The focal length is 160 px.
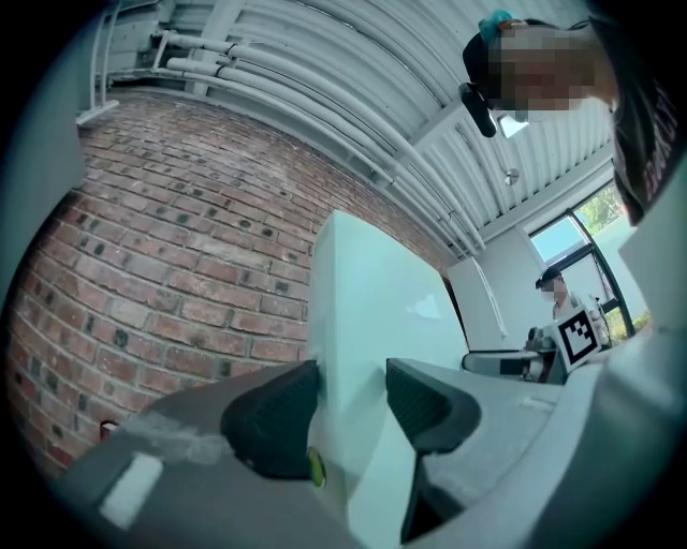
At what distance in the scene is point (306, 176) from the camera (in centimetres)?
76.6

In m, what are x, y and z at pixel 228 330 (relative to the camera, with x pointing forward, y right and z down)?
(0.315, -0.277, 0.125)

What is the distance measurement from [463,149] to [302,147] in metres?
1.557

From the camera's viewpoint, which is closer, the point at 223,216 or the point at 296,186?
the point at 223,216

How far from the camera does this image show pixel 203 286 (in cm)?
31.5

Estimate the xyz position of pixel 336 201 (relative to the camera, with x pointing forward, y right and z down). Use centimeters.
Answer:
(82.3, -6.1, -41.1)

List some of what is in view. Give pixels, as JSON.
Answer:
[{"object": "folder", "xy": [364, 310]}]

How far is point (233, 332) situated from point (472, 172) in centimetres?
237.6

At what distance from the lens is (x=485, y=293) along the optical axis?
0.980 meters

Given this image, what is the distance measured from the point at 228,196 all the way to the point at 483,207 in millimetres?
2732

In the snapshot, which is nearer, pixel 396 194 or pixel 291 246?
pixel 291 246

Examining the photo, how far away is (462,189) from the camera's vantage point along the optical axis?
5.109 ft

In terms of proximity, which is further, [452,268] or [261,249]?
[452,268]

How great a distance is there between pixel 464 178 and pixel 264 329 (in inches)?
89.16

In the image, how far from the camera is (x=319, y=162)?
0.931 m

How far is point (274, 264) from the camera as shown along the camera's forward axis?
1.511 ft

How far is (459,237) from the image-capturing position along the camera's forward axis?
1687mm

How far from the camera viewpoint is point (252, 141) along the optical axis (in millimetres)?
640
